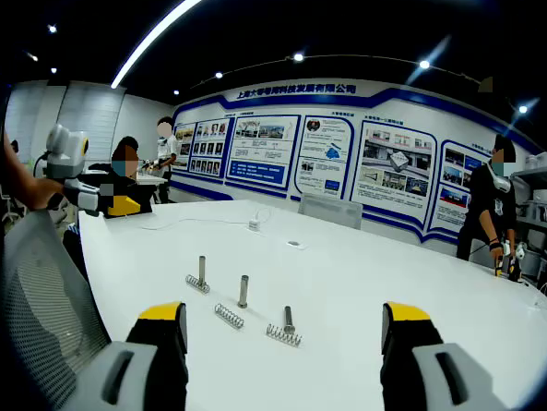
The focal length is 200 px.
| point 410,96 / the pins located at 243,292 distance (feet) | 8.7 |
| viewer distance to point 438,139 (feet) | 5.1 |
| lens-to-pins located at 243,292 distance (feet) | 0.9 |
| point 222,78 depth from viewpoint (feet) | 10.6 |
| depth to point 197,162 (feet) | 11.8 |
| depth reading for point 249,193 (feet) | 9.7 |
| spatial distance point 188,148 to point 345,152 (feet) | 10.4 |
